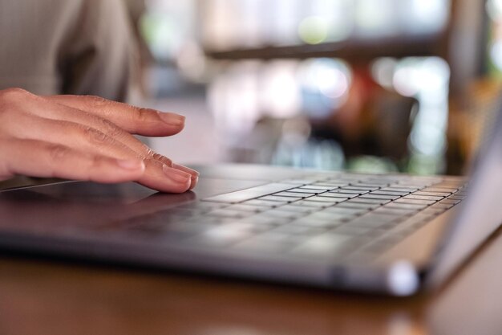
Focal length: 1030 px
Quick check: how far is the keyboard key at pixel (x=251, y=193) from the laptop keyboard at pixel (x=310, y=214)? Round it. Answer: I get 7 cm.
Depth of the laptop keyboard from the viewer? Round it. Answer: It's roughly 42 cm from the lens.
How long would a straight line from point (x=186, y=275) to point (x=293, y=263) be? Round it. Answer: My estimate is 4 cm.
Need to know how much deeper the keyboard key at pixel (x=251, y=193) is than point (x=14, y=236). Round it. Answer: Approximately 8 cm.
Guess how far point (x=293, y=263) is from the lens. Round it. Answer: The camera is 36 cm from point (x=293, y=263).
